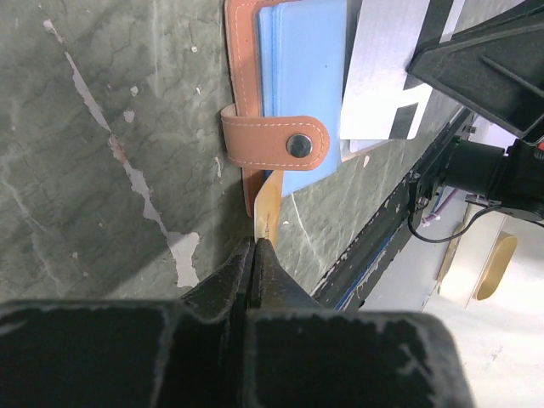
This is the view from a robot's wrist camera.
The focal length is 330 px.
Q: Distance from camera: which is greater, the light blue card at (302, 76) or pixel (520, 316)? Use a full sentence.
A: As for the light blue card at (302, 76) and pixel (520, 316), the farther away is pixel (520, 316).
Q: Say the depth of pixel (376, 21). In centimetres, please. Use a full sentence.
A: Pixel (376, 21) has a depth from the camera of 17.2 cm.
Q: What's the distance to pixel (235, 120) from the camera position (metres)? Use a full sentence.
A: The camera is separated from pixel (235, 120) by 0.131 m.
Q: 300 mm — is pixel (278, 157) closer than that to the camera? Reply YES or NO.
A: YES.
